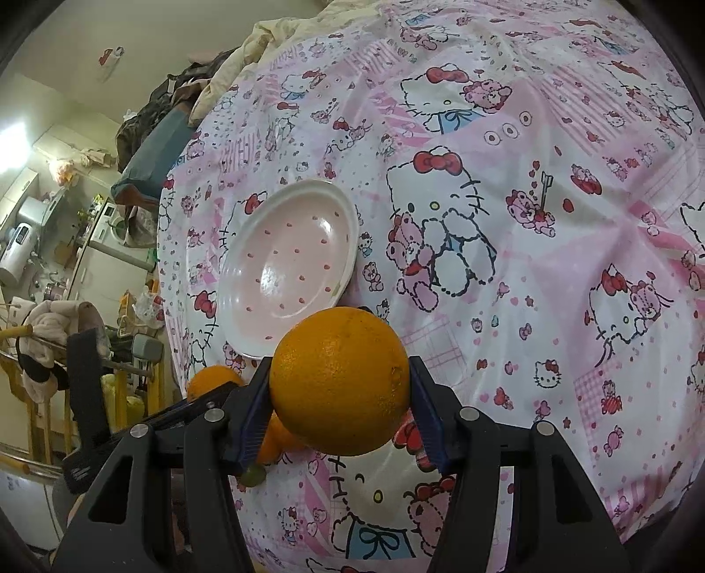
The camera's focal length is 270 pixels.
Say the depth of point (416,407). Roughly is fine. Roughly 9 cm.
I'd like the distance from the camera to point (109,328). Roughly is fine. Approximately 165 cm.
In this picture, how far from the camera is point (461,228)? Roughly is fine. Looks like 18 cm.
Is distance camera to point (228,140) smaller than 80 cm? Answer yes or no. Yes.
What's nearer the camera in this picture, point (438,248) or point (221,269)? Point (438,248) is nearer the lens.
Range to point (425,221)? Roughly is fine. 20 cm from the camera.
